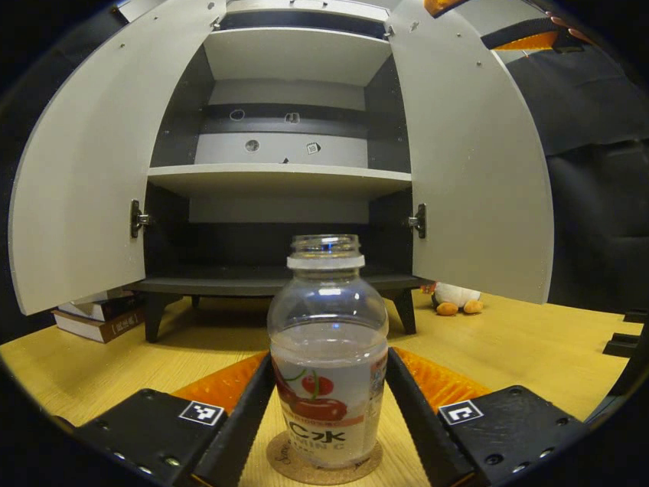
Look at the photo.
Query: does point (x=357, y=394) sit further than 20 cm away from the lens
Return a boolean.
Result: False
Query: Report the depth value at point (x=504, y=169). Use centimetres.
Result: 21.4 cm.
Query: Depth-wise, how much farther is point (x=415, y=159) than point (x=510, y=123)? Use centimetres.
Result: 21.7 cm.
